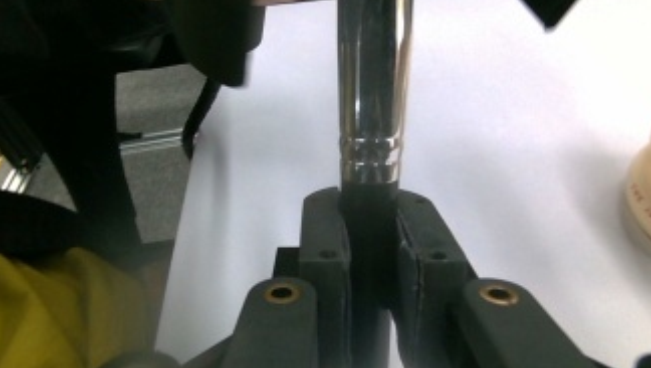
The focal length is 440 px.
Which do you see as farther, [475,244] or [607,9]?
[607,9]

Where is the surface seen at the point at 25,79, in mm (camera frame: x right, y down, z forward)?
(-254, -88, 370)

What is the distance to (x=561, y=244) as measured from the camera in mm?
247

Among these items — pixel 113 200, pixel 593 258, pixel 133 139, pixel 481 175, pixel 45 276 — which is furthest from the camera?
pixel 133 139

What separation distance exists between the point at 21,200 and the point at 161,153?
115.2 centimetres

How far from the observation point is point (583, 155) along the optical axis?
293 mm

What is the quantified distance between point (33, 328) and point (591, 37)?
50.5 centimetres

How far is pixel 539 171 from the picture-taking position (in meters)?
0.29

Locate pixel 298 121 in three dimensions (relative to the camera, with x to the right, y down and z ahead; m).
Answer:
(-0.022, -0.050, 0.352)

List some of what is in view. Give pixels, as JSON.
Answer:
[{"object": "silver ferrule", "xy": [372, 59]}]

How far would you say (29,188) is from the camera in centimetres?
148.8

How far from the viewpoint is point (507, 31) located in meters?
0.42

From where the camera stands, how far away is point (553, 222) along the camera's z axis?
258 millimetres

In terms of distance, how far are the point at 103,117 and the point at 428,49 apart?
0.33 meters

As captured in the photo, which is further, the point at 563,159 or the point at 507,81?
the point at 507,81

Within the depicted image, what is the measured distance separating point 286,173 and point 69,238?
0.22 m

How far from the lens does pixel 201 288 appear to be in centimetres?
25.2

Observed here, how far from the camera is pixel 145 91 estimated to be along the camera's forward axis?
177.3 centimetres
